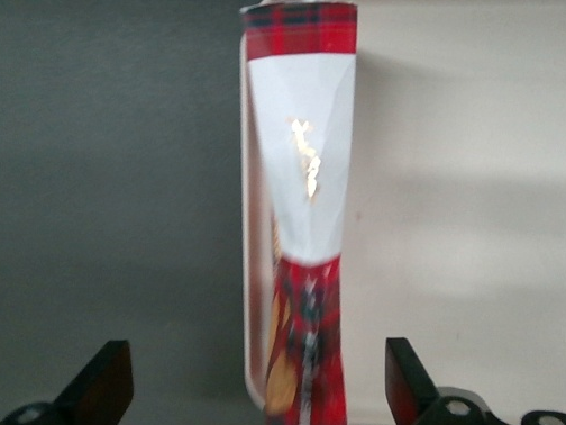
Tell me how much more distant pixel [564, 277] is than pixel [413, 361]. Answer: Roughly 13.1 cm.
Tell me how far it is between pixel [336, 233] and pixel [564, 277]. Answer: Roughly 18.2 cm.
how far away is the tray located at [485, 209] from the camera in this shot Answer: Roughly 25.6 cm.
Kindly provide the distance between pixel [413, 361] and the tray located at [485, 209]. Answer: Roughly 15.8 cm.
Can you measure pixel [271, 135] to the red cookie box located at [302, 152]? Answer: Roughly 1.4 cm.
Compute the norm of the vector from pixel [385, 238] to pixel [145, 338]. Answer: Roughly 17.4 cm.
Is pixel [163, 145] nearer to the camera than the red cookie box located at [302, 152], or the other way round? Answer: The red cookie box located at [302, 152].
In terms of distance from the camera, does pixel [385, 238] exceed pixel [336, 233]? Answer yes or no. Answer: Yes.
